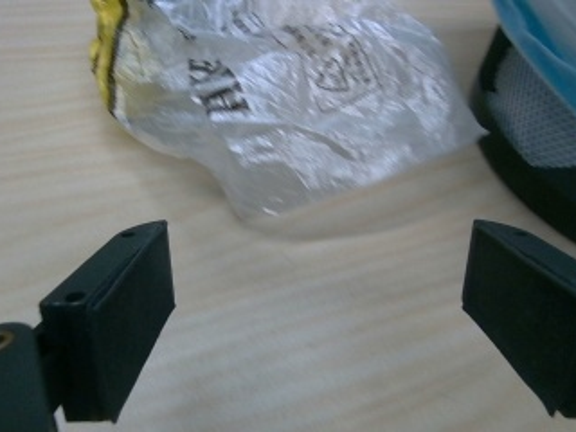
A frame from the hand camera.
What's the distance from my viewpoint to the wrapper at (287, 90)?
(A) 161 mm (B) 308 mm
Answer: A
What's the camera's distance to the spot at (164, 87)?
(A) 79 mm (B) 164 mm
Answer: B
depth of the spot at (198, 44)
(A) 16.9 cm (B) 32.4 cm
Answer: A
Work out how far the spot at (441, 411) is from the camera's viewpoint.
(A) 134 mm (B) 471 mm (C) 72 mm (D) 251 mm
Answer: A
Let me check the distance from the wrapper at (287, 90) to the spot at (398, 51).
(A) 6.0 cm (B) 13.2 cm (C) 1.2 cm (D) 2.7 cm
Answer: A
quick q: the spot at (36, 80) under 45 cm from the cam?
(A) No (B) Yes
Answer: B
